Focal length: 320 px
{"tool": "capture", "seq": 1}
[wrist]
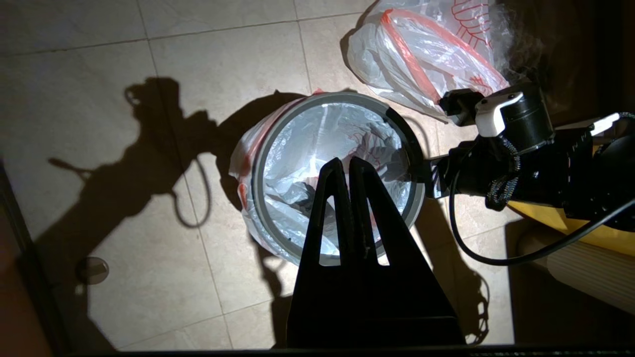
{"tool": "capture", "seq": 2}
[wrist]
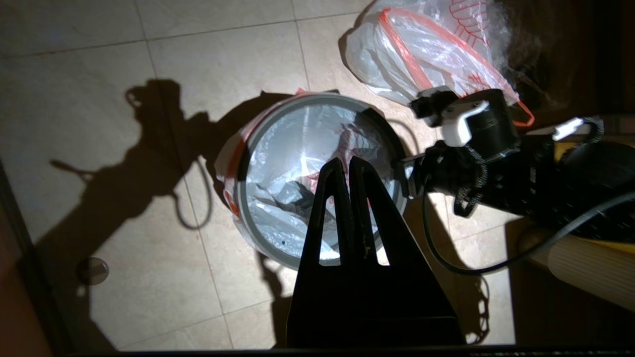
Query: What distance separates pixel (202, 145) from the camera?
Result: About 67.7 centimetres.
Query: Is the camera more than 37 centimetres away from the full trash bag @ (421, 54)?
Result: Yes.
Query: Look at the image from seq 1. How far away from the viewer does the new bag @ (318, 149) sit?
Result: About 53.8 centimetres.
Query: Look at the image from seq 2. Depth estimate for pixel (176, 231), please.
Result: About 68.3 centimetres.
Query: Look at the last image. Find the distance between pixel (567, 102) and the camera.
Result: About 73.4 centimetres.
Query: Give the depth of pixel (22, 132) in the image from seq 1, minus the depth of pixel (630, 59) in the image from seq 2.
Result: -12.3 centimetres.
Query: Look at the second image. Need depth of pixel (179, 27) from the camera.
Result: About 64.9 centimetres.
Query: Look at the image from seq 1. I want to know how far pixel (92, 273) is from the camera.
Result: About 65.1 centimetres.
